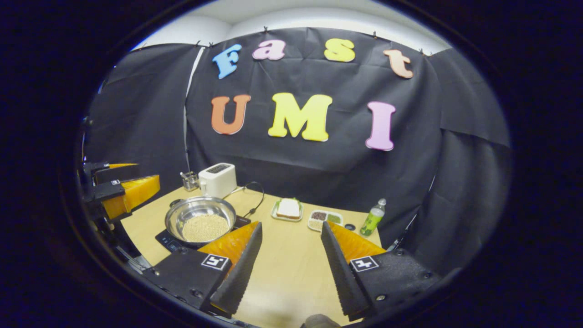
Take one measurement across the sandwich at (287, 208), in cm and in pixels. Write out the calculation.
Real size: about 10.7 cm
Opposite edges: (277, 208), (299, 208)
Size in pixels = 299 - 277 = 22 px
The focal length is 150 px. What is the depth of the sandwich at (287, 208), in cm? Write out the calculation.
Distance = focal length * real size / size in pixels = 150 * 10.7 / 22 = 73.0 cm
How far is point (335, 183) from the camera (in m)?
0.851
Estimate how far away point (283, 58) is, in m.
0.720
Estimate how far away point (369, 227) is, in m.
0.493
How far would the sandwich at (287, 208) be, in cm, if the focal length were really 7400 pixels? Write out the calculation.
Distance = focal length * real size / size in pixels = 7400 * 10.7 / 22 = 3599.1 cm
